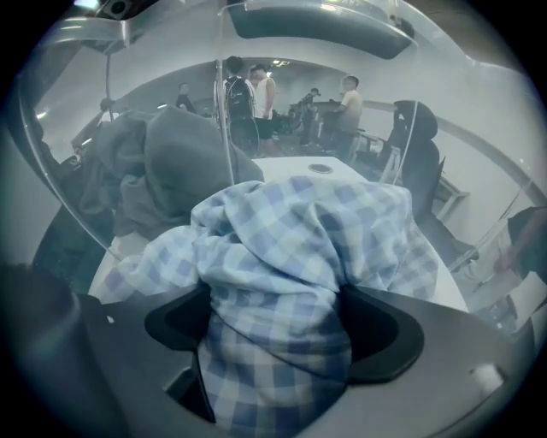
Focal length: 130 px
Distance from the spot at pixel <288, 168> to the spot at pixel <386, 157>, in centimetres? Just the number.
218.0
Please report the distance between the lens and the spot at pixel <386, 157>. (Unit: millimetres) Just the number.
1465
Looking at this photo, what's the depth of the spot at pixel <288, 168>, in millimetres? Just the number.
361
